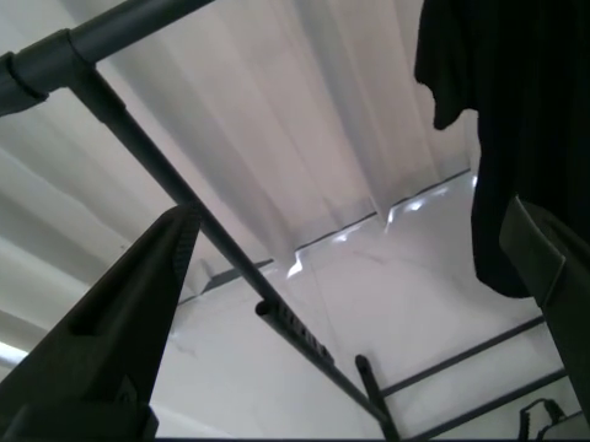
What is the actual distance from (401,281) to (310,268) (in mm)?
345

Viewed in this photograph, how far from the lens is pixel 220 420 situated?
126.7 centimetres

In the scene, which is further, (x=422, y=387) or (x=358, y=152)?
(x=358, y=152)

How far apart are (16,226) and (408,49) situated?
1216 millimetres

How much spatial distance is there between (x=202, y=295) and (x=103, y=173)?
612 mm

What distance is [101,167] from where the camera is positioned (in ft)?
3.93

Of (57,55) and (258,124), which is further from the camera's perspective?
(258,124)

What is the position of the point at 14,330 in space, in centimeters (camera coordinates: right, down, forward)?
(-90.9, 35.8, 133.4)

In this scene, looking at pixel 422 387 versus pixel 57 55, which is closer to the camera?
pixel 57 55

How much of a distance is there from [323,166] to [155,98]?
0.58m

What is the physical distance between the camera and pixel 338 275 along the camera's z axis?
142.2 cm

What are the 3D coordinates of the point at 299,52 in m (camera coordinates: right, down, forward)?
(0.014, -0.455, 1.068)

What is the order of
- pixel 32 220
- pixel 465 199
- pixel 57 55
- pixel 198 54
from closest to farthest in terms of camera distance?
pixel 57 55 → pixel 198 54 → pixel 32 220 → pixel 465 199

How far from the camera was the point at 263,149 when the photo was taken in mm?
1287

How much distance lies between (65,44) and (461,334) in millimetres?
1173

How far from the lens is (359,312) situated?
130.9 cm

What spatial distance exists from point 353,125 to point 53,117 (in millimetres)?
836

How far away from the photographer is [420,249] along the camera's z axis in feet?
4.45

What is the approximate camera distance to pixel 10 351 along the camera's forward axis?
138.7 centimetres

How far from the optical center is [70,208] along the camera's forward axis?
48.54 inches

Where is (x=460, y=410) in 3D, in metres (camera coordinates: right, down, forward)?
(0.441, 0.506, 1.022)

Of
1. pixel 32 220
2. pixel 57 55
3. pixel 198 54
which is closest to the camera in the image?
pixel 57 55

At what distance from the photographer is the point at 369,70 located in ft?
3.81
